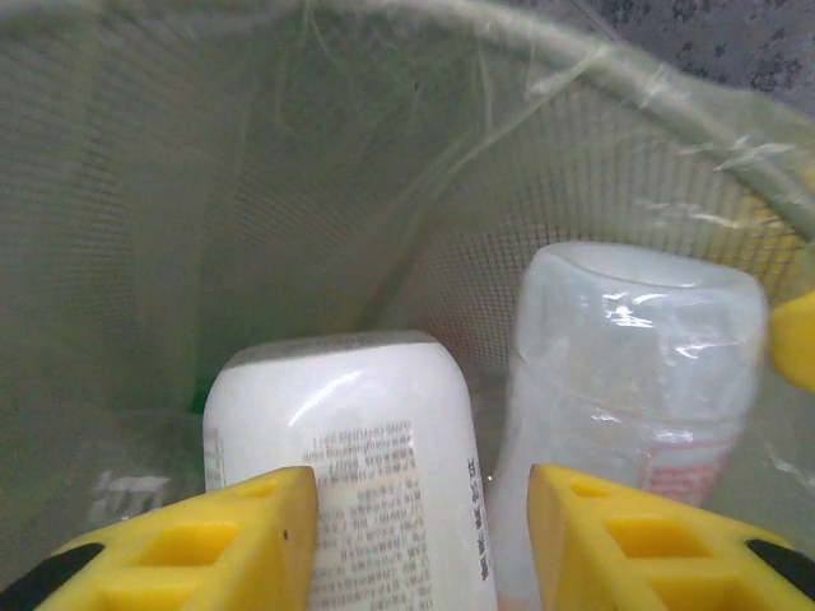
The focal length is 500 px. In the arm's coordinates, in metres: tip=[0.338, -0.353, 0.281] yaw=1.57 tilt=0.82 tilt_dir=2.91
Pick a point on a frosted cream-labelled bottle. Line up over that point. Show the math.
Frosted cream-labelled bottle: at (369, 407)
Going straight down, the gripper lands at: (409, 493)
Error right in the image ≈ -0.009 m
Error up in the image ≈ 0.017 m
Image right, in the arm's axes = (cos(yaw), sin(yaw)) = (cos(1.57), sin(1.57)) = (0.001, 1.000)
Image up, in the arm's axes = (-sin(yaw), cos(yaw)) = (-1.000, 0.001)
Move = error right × image right + error up × image up = -0.009 × (0.001, 1.000) + 0.017 × (-1.000, 0.001) = (-0.017, -0.009) m
Goal = tip + move = (0.338, -0.353) + (-0.017, -0.009) = (0.321, -0.362) m
Distance to move = √((-0.017)² + (-0.009)²) = 0.019 m
Lined up already (within 0.02 m)? 0.019 < 0.02, so yes
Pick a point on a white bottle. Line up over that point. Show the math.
White bottle: at (664, 372)
Going straight down, the gripper lands at: (409, 493)
Error right in the image ≈ 0.047 m
Error up in the image ≈ 0.023 m
Image right, in the arm's axes = (cos(yaw), sin(yaw)) = (cos(1.57), sin(1.57)) = (0.001, 1.000)
Image up, in the arm's axes = (-sin(yaw), cos(yaw)) = (-1.000, 0.001)
Move = error right × image right + error up × image up = 0.047 × (0.001, 1.000) + 0.023 × (-1.000, 0.001) = (-0.023, 0.047) m
Goal = tip + move = (0.338, -0.353) + (-0.023, 0.047) = (0.315, -0.306) m
Distance to move = √((-0.023)² + 0.047²) = 0.052 m
Lined up already (within 0.02 m)? 0.052 ≥ 0.02, so no
